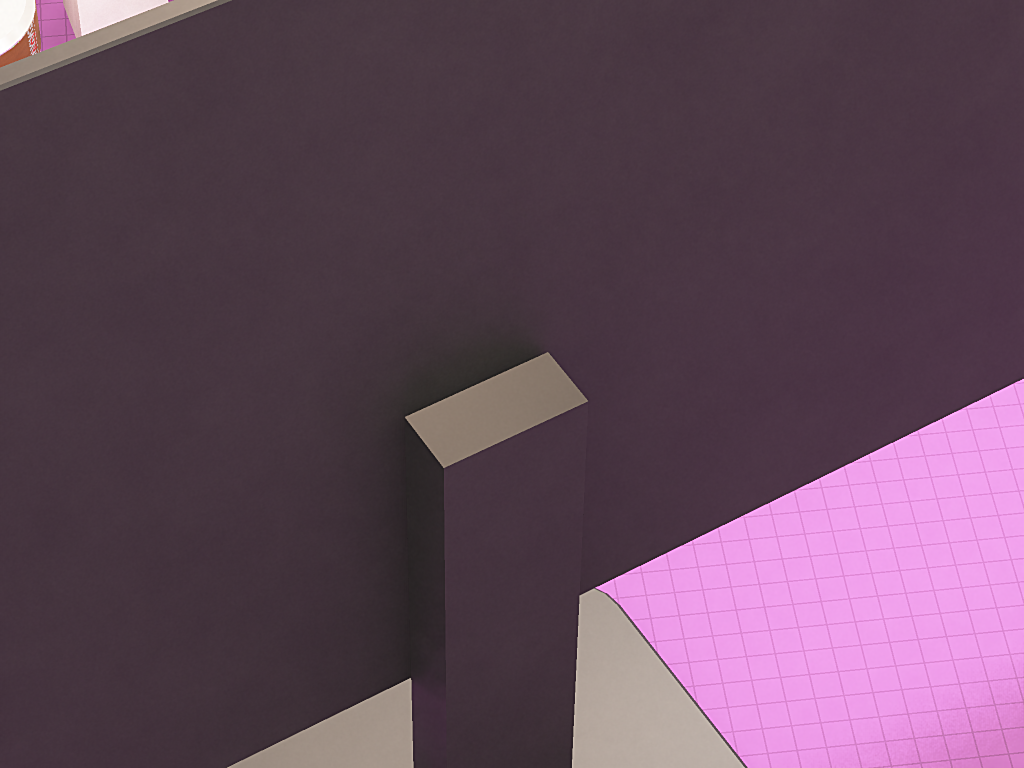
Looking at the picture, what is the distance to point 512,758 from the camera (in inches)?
44.90

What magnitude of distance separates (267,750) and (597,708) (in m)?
0.135

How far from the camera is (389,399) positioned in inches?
39.14

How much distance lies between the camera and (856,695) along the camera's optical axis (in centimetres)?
127.3

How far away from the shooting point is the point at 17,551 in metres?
0.943

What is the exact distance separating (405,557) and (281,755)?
207mm

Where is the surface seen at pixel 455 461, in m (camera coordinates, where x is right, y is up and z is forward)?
(-0.018, -0.025, 0.991)

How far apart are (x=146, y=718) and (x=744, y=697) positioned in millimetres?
319

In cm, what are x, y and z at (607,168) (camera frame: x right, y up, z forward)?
(3.0, 6.8, 97.4)

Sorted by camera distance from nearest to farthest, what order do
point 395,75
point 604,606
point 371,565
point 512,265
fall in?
point 395,75, point 512,265, point 371,565, point 604,606

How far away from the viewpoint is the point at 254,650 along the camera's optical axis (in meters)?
1.049

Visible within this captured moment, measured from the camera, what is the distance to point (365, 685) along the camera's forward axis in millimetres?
1103

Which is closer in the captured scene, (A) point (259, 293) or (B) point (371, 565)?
(A) point (259, 293)

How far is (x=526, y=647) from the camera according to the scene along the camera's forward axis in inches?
43.00

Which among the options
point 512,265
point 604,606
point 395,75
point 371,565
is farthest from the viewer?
point 604,606

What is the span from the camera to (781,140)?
1.015 meters

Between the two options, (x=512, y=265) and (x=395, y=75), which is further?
(x=512, y=265)

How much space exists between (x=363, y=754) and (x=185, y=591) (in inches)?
9.96

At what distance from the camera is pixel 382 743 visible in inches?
48.94

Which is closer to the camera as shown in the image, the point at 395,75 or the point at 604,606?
the point at 395,75

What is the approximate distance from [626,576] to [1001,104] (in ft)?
1.062

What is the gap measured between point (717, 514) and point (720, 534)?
0.568 ft

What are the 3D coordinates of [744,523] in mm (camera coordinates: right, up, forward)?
(101, -60, 1332)
